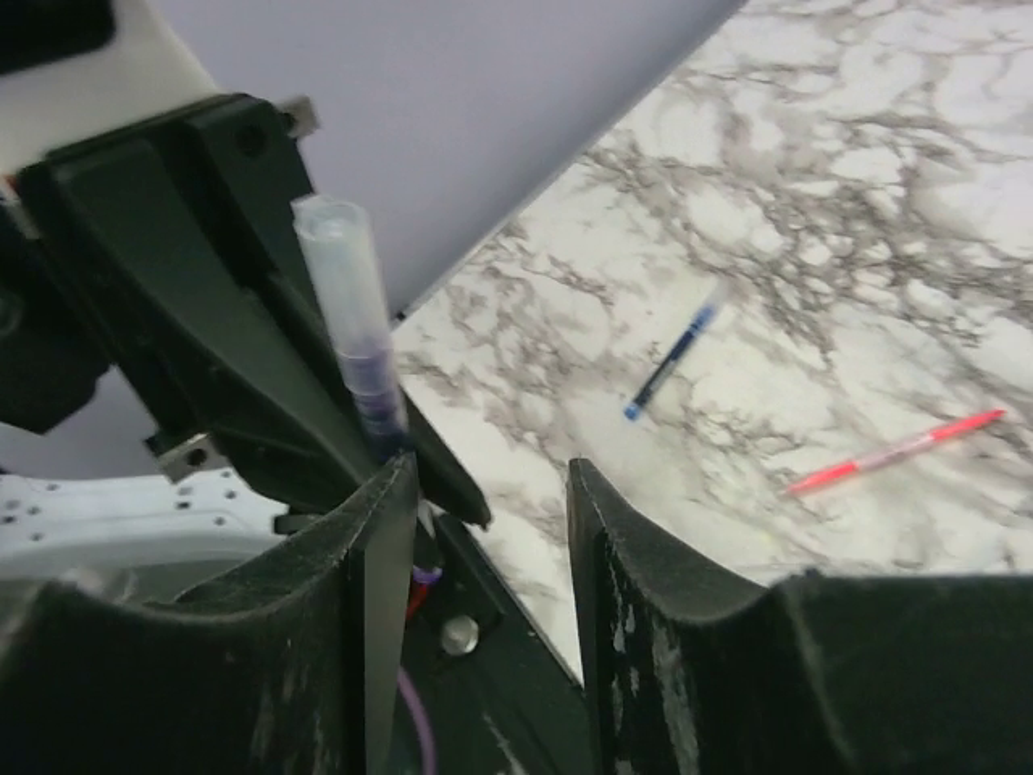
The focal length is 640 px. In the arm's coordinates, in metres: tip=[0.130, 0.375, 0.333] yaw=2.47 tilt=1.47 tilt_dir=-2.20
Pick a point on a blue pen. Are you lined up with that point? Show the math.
Blue pen: pixel (675, 359)
Where the gripper would land if lowered vertically: (725, 684)
Offset right in the image ~ 0.006 m (as if seen from straight overhead; perspective puts the point's pixel left of the landing spot)
Offset up in the image ~ 0.243 m
Image right, in the arm's axes = (cos(yaw), sin(yaw)) = (cos(2.47), sin(2.47)) = (-0.783, 0.622)
Image up, in the arm's axes = (-sin(yaw), cos(yaw)) = (-0.622, -0.783)
Move = offset right * image right + offset up * image up = 0.006 * (-0.783, 0.622) + 0.243 * (-0.622, -0.783) = (-0.156, -0.187) m
New position = tip + move = (0.130, 0.375) + (-0.156, -0.187) = (-0.026, 0.188) m
Distance to move = sqrt((-0.156)**2 + (-0.187)**2) = 0.244 m
Lined up (within 0.02 m)? 0.244 >= 0.02, so no
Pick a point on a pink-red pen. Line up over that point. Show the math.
Pink-red pen: pixel (896, 452)
Where the gripper would land if lowered vertically: (725, 684)
Offset right in the image ~ 0.134 m
Offset up in the image ~ 0.127 m
Image right, in the arm's axes = (cos(yaw), sin(yaw)) = (cos(2.47), sin(2.47)) = (-0.783, 0.622)
Image up, in the arm's axes = (-sin(yaw), cos(yaw)) = (-0.622, -0.783)
Move = offset right * image right + offset up * image up = 0.134 * (-0.783, 0.622) + 0.127 * (-0.622, -0.783) = (-0.184, -0.016) m
New position = tip + move = (0.130, 0.375) + (-0.184, -0.016) = (-0.054, 0.359) m
Distance to move = sqrt((-0.184)**2 + (-0.016)**2) = 0.185 m
Lined up before the move (within 0.02 m)? 0.185 >= 0.02, so no
